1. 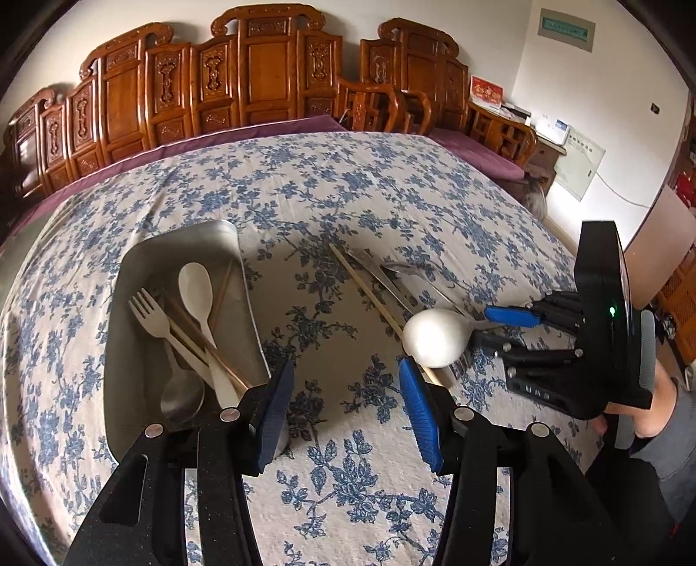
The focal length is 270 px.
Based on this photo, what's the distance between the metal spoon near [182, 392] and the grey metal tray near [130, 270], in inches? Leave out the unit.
5.1
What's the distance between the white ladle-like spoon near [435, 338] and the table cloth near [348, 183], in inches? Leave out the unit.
11.9
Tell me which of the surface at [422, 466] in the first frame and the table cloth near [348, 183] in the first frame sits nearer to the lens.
surface at [422, 466] in the first frame
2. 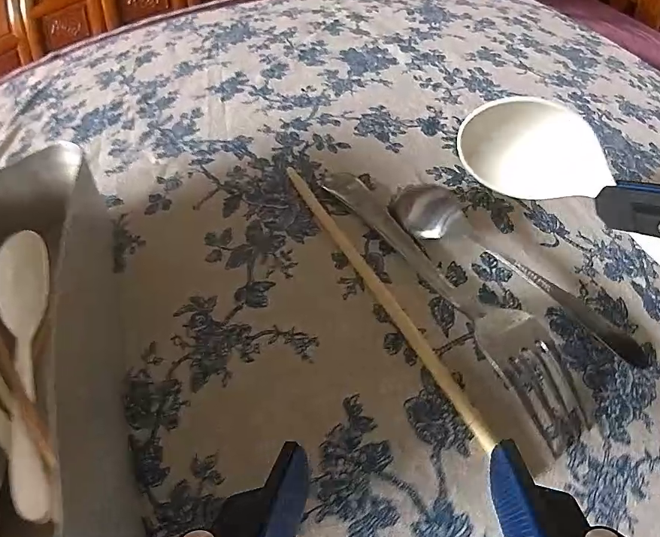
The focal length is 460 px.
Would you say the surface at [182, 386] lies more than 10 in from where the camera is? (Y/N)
N.
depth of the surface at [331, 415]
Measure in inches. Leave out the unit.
6.1
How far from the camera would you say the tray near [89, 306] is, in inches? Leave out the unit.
6.3
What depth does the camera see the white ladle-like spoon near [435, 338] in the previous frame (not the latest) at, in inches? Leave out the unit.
8.2
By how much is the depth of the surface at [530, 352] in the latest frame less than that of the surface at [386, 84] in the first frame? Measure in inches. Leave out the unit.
19.7
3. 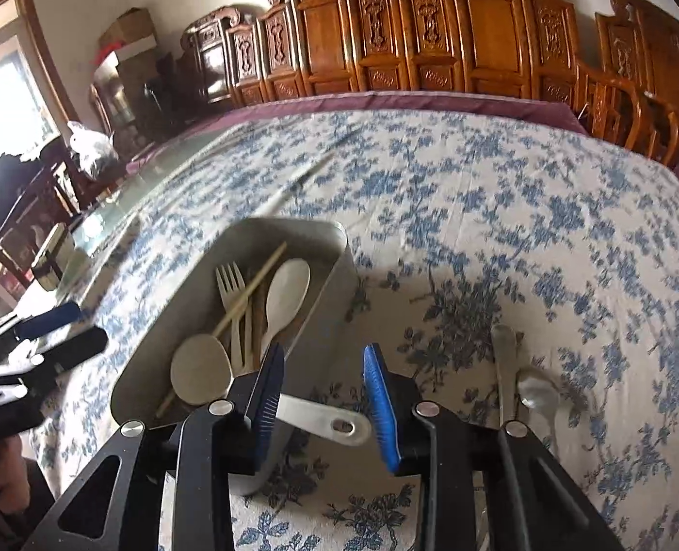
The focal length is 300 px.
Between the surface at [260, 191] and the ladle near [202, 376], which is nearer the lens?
ladle near [202, 376]
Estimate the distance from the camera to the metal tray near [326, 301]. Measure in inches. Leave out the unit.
7.5
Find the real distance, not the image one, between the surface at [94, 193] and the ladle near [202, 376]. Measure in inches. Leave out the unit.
67.1
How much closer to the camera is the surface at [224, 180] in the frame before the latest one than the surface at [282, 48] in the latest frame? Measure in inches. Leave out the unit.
33.0
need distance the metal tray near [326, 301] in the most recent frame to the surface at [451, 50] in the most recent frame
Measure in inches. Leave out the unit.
45.7
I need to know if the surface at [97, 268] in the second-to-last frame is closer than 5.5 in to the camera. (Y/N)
N.
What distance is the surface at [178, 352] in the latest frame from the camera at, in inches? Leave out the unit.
8.4
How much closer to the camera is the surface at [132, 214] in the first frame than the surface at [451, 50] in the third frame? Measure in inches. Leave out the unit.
20.2
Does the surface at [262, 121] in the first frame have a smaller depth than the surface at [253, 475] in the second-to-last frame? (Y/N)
N.
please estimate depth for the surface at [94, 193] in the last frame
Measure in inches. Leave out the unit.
47.7
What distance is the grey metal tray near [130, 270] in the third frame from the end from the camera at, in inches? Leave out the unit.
7.6
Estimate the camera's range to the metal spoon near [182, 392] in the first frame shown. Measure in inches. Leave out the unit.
6.5
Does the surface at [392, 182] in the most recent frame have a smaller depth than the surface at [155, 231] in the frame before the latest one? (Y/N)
N.
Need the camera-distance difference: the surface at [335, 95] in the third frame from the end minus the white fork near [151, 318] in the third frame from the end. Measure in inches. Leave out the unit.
32.0
